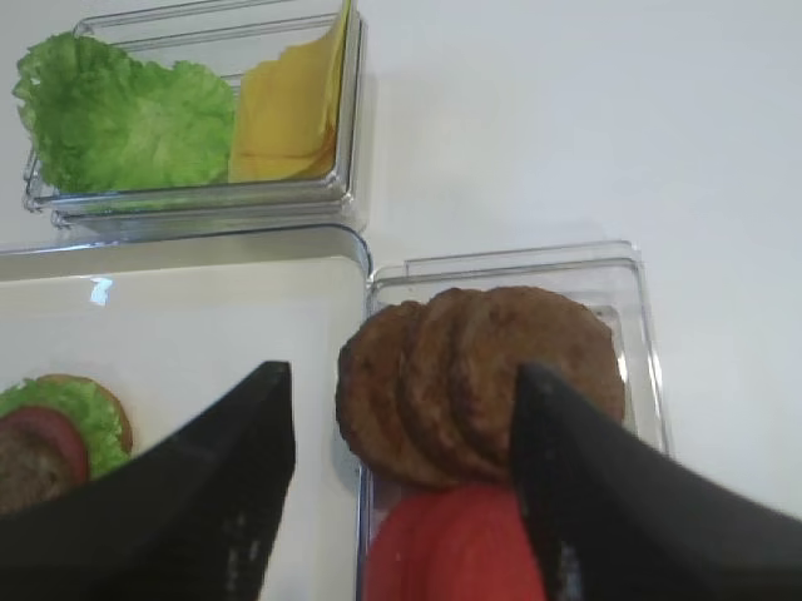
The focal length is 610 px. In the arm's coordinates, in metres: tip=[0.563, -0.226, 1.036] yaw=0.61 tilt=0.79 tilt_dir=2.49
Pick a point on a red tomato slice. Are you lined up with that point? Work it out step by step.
Red tomato slice: pixel (45, 422)
Spot straight below the gripper: (520, 472)
Error right in the image ≈ -0.250 m
Error up in the image ≈ 0.027 m
Image right, in the arm's axes = (cos(yaw), sin(yaw)) = (cos(0.61), sin(0.61)) = (0.820, 0.573)
Image up, in the arm's axes = (-sin(yaw), cos(yaw)) = (-0.573, 0.820)
Move = error right * image right + error up * image up = -0.250 * (0.820, 0.573) + 0.027 * (-0.573, 0.820) = (-0.220, -0.121) m
New position = tip + move = (0.563, -0.226) + (-0.220, -0.121) = (0.343, -0.347) m
Length of the move = sqrt((-0.220)^2 + (-0.121)^2) = 0.251 m
Lined up (within 0.02 m)? 0.251 >= 0.02, so no
